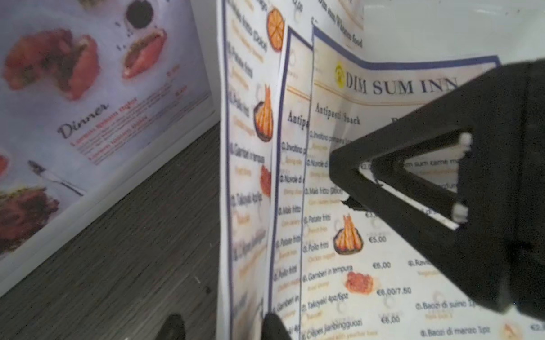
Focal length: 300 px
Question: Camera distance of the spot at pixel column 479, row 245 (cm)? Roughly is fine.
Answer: Approx. 10 centimeters

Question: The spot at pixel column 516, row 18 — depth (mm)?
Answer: Approx. 220 millimeters

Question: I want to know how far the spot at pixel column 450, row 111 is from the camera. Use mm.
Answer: Approx. 107 millimeters

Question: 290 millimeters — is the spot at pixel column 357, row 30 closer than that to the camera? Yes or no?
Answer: Yes

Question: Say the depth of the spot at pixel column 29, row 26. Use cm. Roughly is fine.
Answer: Approx. 6 centimeters

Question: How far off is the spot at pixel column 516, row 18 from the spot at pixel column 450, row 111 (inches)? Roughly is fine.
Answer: Approx. 7 inches

